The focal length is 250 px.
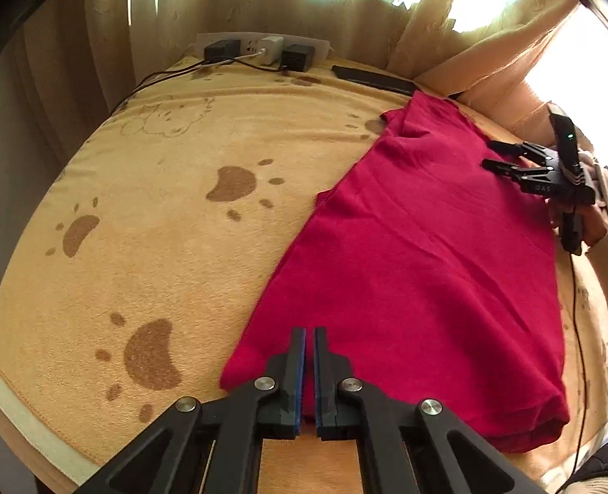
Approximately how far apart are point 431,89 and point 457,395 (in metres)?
0.537

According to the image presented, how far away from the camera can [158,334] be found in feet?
0.407

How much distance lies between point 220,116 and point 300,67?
16.9 cm

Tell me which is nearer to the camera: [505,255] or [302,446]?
[302,446]

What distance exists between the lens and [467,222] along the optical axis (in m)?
0.194

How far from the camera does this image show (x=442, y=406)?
5.7 cm

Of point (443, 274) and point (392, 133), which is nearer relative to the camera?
point (443, 274)

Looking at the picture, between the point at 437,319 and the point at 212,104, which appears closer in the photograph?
the point at 437,319

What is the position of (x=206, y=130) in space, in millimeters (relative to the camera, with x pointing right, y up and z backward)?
(-99, 120, -227)

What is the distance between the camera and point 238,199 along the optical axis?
0.605 feet

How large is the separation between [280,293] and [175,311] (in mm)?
65

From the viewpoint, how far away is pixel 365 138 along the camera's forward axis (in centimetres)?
24.9

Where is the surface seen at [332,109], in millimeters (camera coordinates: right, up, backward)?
(34, 167, -276)

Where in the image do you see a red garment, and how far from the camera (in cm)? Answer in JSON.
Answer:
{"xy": [410, 265], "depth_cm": 15.8}

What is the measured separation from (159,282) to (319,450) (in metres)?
0.136

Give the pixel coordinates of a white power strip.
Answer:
[251, 46]

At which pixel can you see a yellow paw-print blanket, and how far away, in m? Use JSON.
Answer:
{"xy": [162, 232], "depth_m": 0.161}

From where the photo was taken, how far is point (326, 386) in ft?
0.240

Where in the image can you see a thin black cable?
(574, 312)

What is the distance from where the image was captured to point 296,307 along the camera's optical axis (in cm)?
13.7

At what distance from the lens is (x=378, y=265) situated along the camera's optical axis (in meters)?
0.156
